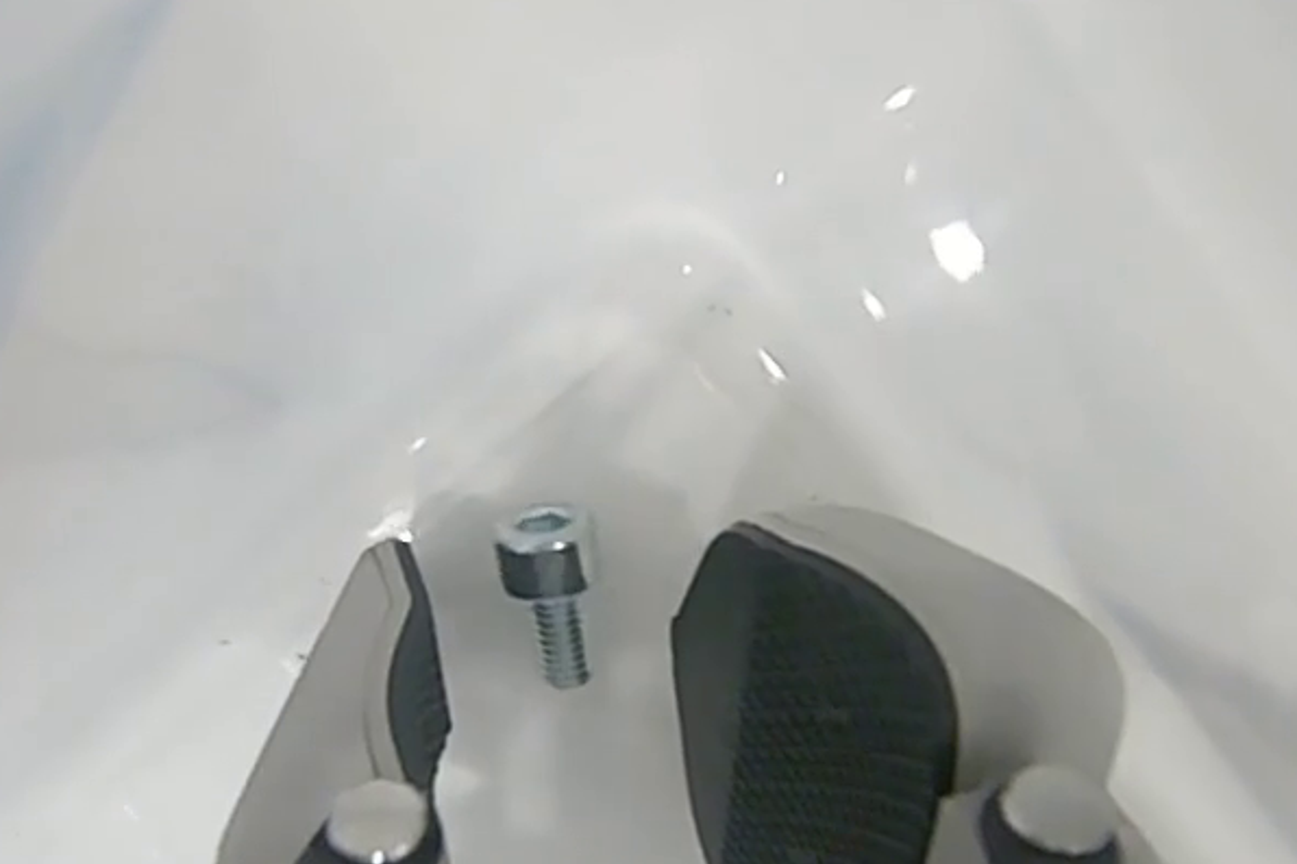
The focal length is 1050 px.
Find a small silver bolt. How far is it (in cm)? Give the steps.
Position in the image: (553, 595)
Edge pixels: (536, 507), (551, 683)
Apparent span = √((551 - 536)² + (683 - 507)²) = 177 px
Real span ≈ 2.0 cm
Distance = focal length × real span / apparent span = 1050 × 2.0 / 177 = 11.9 cm
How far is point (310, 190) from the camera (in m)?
0.117
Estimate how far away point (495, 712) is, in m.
0.126
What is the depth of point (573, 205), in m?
0.115
